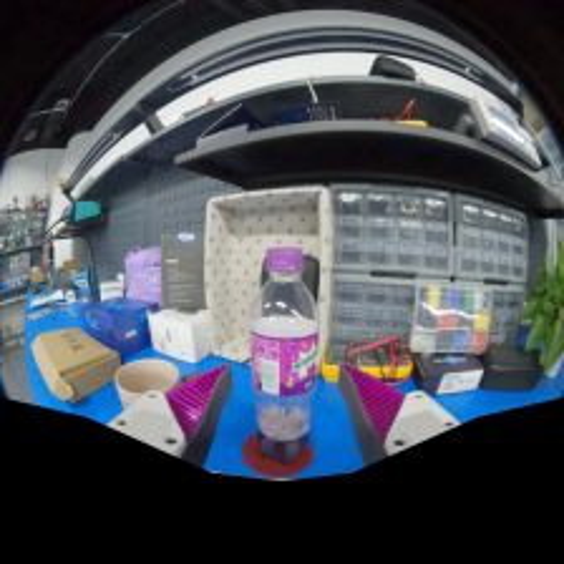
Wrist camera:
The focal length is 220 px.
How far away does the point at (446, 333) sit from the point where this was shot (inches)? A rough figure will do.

The distance from the camera to the point at (446, 333) is 13 in.

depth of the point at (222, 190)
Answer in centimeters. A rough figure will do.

The point at (222, 190) lies at roughly 71 cm from the camera.

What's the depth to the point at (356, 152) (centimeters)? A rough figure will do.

The distance from the camera to the point at (356, 152) is 37 cm.

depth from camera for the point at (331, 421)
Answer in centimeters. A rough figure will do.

The point at (331, 421) appears at a camera distance of 27 cm.

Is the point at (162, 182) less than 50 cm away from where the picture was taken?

no

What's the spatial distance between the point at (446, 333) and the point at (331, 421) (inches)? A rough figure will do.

The 3D distance between the point at (446, 333) and the point at (331, 421) comes to 11 in.

